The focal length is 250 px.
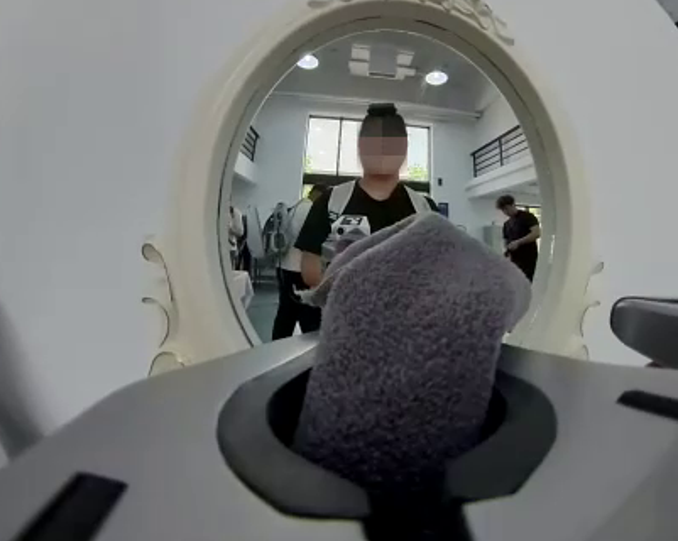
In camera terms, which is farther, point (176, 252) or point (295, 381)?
point (176, 252)

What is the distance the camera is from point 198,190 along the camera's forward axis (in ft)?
0.829

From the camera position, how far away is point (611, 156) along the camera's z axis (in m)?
0.241

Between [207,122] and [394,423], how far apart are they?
1.023 ft

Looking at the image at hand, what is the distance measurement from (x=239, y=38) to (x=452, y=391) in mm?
384

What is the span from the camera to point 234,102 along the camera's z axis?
0.791ft

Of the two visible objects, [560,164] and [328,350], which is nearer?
[328,350]

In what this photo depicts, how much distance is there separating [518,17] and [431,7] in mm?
145

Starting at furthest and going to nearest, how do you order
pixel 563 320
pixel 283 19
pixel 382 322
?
1. pixel 563 320
2. pixel 283 19
3. pixel 382 322

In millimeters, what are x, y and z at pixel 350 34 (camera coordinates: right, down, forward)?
(5, -342, 275)

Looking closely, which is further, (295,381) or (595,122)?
(595,122)

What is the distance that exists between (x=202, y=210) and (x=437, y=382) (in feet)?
0.883

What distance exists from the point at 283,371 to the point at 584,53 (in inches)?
23.02

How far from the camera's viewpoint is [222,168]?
26.6 cm

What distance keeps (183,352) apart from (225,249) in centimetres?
13.0

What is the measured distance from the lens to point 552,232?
0.936ft

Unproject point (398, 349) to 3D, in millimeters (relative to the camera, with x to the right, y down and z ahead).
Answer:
(17, 24, 76)

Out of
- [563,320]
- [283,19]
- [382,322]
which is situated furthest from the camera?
[563,320]

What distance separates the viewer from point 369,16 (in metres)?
0.243

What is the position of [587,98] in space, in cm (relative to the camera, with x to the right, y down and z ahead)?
(38.7, -24.7, 22.3)

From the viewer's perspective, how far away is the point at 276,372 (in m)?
0.085

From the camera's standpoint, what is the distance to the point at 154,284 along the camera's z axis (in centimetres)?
27.1

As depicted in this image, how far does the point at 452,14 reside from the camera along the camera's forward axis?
21.5cm
